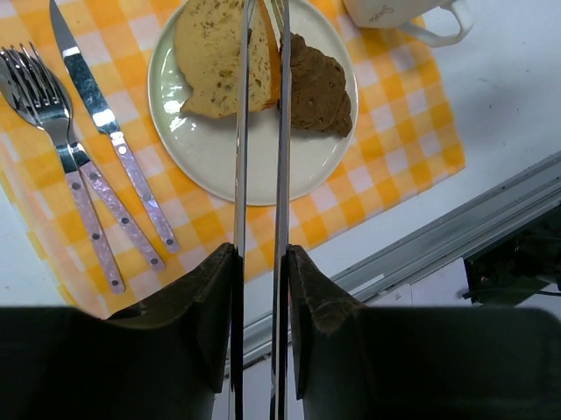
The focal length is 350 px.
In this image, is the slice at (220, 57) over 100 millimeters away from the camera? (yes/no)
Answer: Yes
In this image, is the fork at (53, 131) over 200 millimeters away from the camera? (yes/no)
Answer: Yes
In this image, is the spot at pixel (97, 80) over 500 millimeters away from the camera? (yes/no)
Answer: No
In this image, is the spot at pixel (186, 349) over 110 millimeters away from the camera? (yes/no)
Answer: No
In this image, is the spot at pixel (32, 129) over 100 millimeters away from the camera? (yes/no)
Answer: Yes
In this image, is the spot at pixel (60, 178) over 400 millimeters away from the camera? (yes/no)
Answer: No
